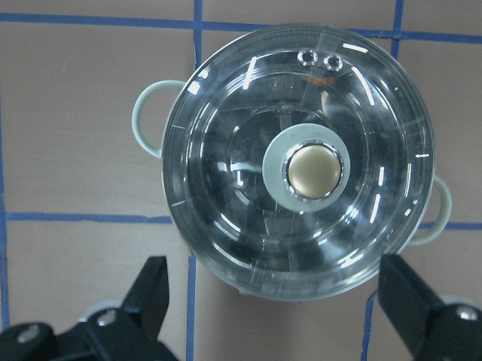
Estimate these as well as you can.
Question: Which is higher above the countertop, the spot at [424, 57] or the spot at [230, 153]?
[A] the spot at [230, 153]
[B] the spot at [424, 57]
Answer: A

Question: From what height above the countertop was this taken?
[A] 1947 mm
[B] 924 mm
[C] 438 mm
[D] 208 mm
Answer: C

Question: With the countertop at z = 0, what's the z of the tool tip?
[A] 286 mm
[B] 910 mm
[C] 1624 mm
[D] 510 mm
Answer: A

